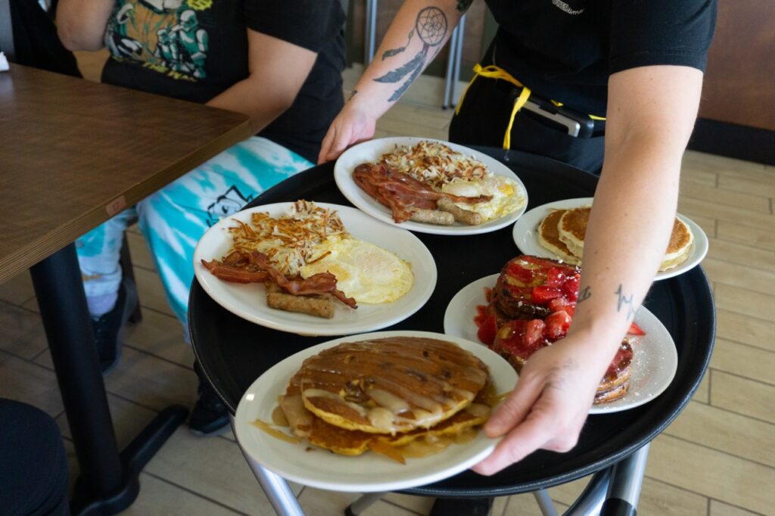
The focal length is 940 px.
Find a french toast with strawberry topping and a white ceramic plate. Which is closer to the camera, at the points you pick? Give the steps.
French toast with strawberry topping: pixel (543, 317), depth ≈ 108.1 cm
White ceramic plate: pixel (366, 463), depth ≈ 90.4 cm
Comparison: 90.4 < 108.1
Closer: white ceramic plate
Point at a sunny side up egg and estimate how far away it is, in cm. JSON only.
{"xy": [362, 270], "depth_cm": 122.8}
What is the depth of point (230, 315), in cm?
114.3
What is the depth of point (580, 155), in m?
1.579
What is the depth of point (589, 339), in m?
0.939
